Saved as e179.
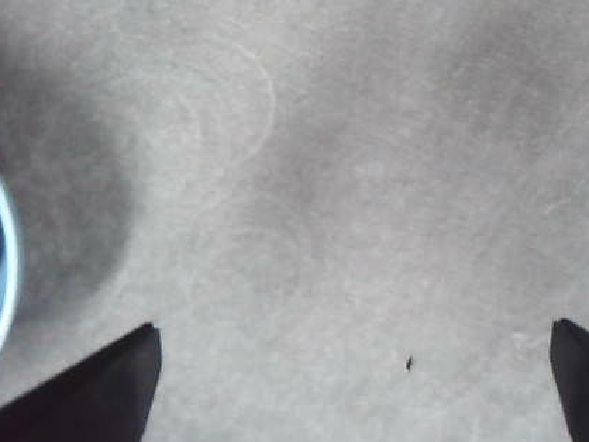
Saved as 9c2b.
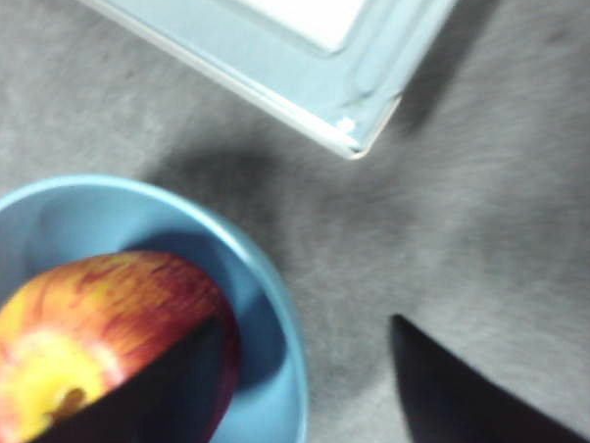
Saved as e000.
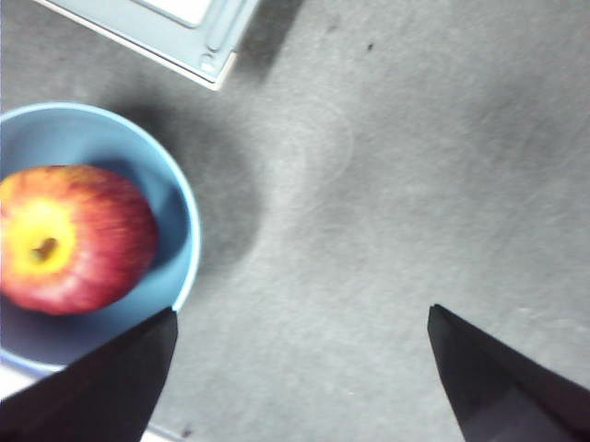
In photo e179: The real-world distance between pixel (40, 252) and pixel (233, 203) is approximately 7 cm.
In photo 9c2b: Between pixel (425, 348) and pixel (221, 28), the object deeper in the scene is pixel (221, 28).
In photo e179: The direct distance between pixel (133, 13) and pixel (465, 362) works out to 19 cm.
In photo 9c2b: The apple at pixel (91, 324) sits 11 cm from the camera.
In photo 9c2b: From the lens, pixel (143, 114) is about 18 cm away.
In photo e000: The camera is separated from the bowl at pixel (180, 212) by 23 cm.
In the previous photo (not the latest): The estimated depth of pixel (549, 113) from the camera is 15 cm.
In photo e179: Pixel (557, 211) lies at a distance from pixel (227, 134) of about 14 cm.
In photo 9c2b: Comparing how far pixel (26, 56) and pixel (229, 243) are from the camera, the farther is pixel (26, 56).
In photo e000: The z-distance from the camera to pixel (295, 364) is 25 cm.
